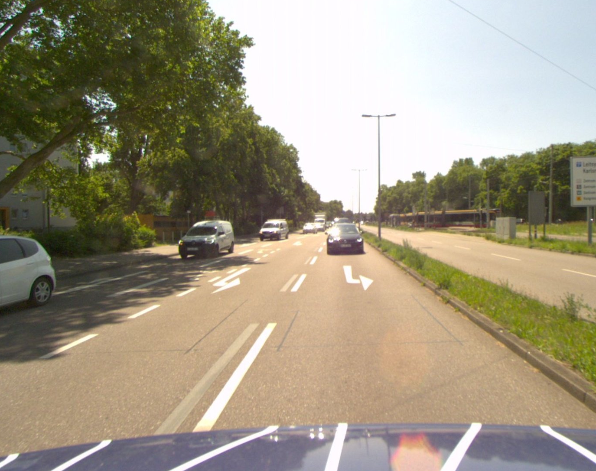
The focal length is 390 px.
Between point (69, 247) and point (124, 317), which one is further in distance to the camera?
point (69, 247)

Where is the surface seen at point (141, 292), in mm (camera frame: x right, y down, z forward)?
(-3976, 1462, 10913)

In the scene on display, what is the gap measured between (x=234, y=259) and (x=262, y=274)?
6193mm

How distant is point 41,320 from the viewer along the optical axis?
808 centimetres

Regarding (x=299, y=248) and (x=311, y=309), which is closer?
(x=311, y=309)

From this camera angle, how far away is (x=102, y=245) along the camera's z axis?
2131 centimetres

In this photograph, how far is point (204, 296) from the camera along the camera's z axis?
9671 mm

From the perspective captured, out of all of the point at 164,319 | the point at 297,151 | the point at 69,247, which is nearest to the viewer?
the point at 164,319

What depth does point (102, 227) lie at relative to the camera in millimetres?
21249

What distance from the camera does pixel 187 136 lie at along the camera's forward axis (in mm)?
35790

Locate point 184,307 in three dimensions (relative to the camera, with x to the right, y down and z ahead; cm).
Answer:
(-228, 148, 853)

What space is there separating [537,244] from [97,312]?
22127 millimetres

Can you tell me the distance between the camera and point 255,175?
47.8 meters

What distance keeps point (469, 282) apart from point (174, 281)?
8.61 meters

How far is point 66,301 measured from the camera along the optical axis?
10049mm

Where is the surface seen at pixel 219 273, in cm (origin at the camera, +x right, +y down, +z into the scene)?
(-258, 129, 1409)

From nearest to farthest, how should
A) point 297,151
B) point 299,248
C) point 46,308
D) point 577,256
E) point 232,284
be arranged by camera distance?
point 46,308 → point 232,284 → point 577,256 → point 299,248 → point 297,151

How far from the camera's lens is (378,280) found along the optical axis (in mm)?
10931

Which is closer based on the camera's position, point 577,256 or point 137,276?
point 137,276

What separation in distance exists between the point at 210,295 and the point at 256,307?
1.94 meters

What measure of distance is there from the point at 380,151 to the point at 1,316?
22497mm

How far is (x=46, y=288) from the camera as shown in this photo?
29.5ft

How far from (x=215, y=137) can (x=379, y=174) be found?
23.1m
